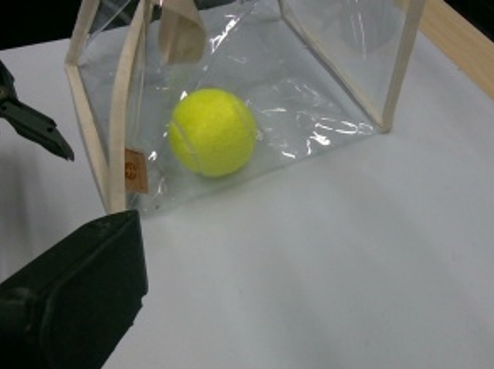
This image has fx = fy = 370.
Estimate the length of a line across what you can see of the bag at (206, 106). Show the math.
Physical span ≈ 28.6 cm
Edge pixels: (76, 106), (395, 106)
Span in the image = 395 − 76 = 319 px
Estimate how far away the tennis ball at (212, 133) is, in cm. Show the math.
Physical span ≈ 6.4 cm
Edge pixels: (212, 88), (212, 176)
Span in the image = 176 − 88 = 88 px
Distance from the camera = focal length × physical span ÷ span in the image = 370 × 6.4 ÷ 88 = 26.9 cm
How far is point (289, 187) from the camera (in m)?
0.302
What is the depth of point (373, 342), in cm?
23.9
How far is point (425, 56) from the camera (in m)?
0.401
